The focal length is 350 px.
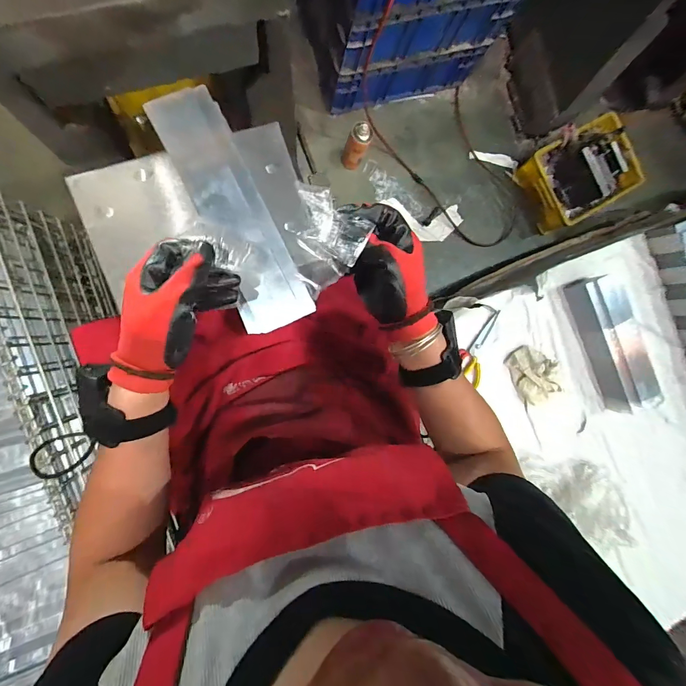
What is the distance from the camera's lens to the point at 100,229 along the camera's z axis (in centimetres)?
54.6

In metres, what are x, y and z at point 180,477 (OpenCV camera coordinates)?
(-0.221, 0.183, 0.479)

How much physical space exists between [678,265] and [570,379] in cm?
36.9

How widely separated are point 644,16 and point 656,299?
2.410ft

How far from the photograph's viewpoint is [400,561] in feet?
0.78

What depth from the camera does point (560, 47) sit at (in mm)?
1092

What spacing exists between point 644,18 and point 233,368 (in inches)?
51.88

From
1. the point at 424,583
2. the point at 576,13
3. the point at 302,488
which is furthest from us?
the point at 576,13

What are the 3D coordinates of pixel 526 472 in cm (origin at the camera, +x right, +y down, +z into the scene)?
(47.3, 33.4, 91.0)

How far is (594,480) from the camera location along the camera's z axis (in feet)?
2.79

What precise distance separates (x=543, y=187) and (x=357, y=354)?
1122mm

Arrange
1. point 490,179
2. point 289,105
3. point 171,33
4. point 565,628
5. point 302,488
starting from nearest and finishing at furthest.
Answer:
point 565,628 → point 302,488 → point 171,33 → point 289,105 → point 490,179

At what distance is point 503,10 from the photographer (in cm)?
92.5

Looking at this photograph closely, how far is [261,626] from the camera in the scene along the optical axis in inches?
8.18

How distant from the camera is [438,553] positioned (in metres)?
0.23

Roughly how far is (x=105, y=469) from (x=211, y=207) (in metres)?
0.33

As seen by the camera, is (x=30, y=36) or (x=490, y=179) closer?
(x=30, y=36)

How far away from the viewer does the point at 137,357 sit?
29.8 centimetres

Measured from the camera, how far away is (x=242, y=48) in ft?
1.70

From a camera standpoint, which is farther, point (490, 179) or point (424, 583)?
point (490, 179)

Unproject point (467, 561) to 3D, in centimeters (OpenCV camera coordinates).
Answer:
(8.0, 14.0, 22.6)

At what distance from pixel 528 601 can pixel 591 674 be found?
36 mm

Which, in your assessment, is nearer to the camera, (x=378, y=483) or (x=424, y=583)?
(x=424, y=583)
